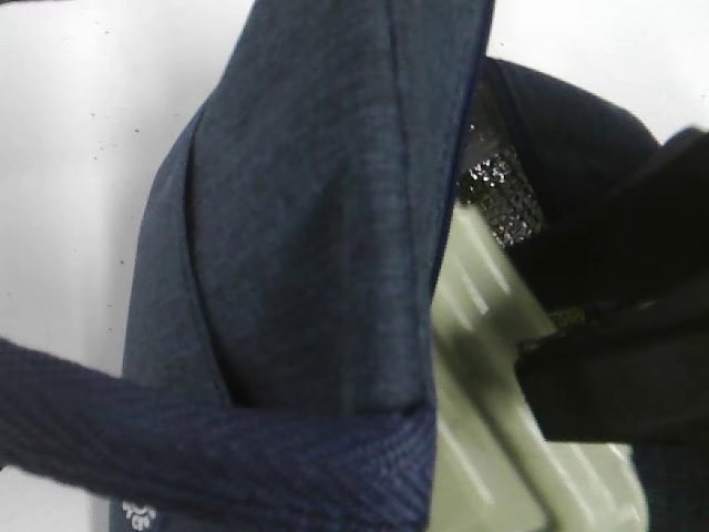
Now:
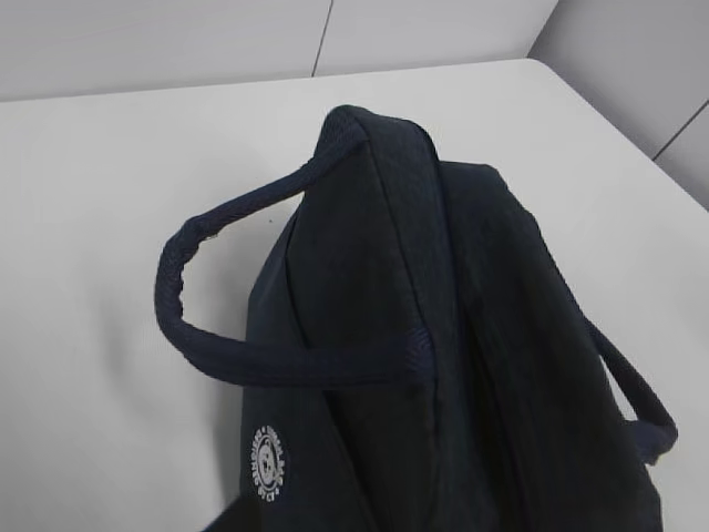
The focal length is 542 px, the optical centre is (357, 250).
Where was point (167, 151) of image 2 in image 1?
out of view
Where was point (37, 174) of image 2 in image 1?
out of view
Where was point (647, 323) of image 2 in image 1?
out of view
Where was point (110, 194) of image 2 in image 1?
out of view
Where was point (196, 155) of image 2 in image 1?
out of view
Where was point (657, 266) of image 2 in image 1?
out of view
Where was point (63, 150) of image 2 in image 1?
out of view
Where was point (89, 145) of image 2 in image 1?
out of view
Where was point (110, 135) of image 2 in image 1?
out of view
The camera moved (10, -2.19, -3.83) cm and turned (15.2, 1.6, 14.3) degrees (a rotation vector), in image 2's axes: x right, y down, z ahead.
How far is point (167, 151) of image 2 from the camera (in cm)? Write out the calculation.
In image 1: out of view, so can't triangulate
Estimated depth ≈ 35.8 cm
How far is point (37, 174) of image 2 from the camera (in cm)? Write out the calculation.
In image 1: out of view, so can't triangulate
Estimated depth ≈ 32.0 cm
